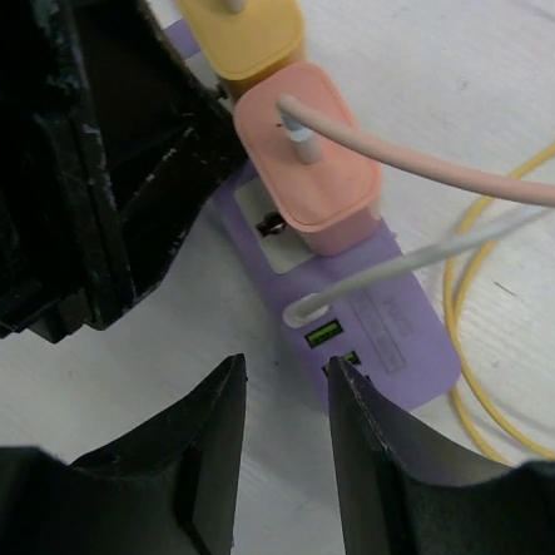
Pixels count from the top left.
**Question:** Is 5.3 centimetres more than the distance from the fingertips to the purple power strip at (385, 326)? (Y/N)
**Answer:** Y.

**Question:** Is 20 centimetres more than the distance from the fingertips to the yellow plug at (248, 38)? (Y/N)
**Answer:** Y.

